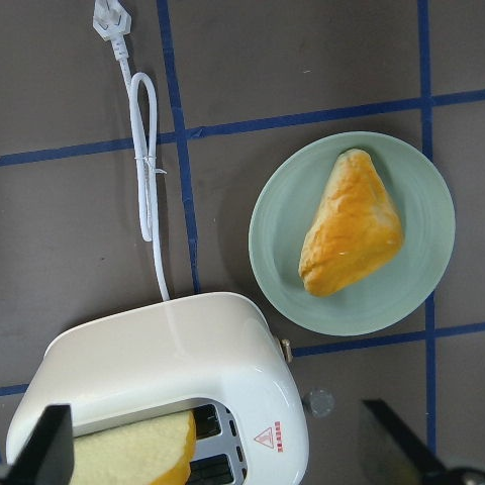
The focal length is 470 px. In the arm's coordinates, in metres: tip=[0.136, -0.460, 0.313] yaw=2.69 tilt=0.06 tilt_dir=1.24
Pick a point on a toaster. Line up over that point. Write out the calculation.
Toaster: at (202, 354)
Spot straight below the gripper: (187, 253)
Error right in the image ≈ 0.007 m
Error up in the image ≈ -0.053 m
Image right, in the arm's axes = (cos(yaw), sin(yaw)) = (cos(2.69), sin(2.69)) = (-0.900, 0.436)
Image up, in the arm's axes = (-sin(yaw), cos(yaw)) = (-0.436, -0.900)
Move = error right × image right + error up × image up = 0.007 × (-0.900, 0.436) + (-0.053) × (-0.436, -0.900) = (0.017, 0.051) m
Goal = tip + move = (0.136, -0.460) + (0.017, 0.051) = (0.153, -0.409) m
Length of the move = √(0.017² + 0.051²) = 0.054 m
Lined up before moving (within 0.02 m)? 0.054 ≥ 0.02, so no
